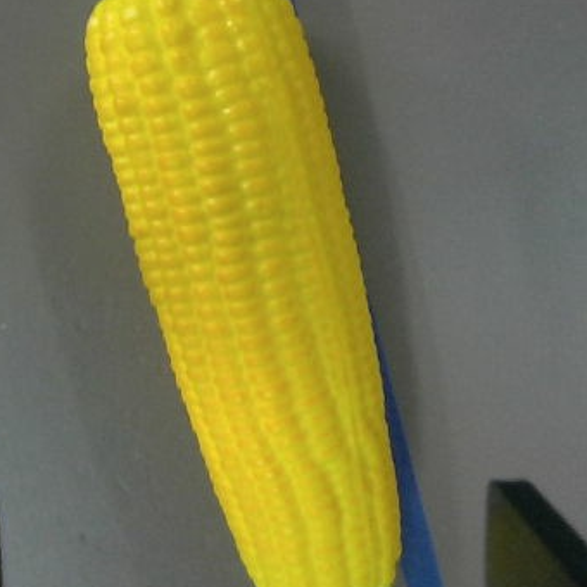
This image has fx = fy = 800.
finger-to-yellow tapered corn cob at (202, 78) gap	8.6 centimeters
